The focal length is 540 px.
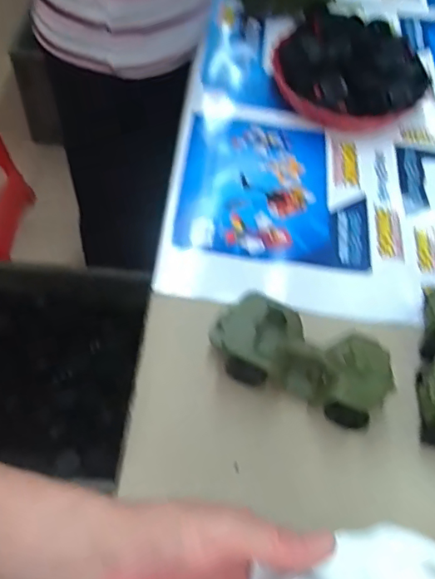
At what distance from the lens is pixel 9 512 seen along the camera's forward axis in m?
0.282

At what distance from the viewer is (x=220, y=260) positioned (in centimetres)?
67.1

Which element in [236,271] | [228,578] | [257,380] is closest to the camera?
[228,578]

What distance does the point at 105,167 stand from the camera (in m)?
1.707

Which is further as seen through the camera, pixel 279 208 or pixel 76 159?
pixel 76 159

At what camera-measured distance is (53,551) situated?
275 mm

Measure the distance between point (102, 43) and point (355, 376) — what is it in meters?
0.594

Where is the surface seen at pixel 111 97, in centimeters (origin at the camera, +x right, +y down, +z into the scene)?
(-30.6, -55.7, 154.1)

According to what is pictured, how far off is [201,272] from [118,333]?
52.7 centimetres

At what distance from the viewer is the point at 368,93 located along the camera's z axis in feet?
2.553

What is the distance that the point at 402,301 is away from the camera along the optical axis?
0.658 meters

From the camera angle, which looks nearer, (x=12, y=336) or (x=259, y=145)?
(x=259, y=145)

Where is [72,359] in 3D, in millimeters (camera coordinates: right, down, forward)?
(-305, 147, 1141)

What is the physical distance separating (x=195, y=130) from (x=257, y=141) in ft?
0.301

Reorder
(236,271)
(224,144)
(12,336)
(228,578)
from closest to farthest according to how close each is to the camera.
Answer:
(228,578)
(236,271)
(224,144)
(12,336)

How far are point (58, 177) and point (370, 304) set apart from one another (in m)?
1.325

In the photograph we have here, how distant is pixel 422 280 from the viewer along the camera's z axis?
26.48 inches

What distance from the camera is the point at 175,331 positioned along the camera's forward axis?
0.619 m

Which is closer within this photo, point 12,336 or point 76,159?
point 12,336

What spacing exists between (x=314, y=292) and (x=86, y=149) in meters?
1.206

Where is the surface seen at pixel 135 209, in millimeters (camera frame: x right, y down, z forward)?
(-276, -268, 1795)

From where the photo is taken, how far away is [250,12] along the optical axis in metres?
0.934

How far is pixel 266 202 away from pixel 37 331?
24.65 inches
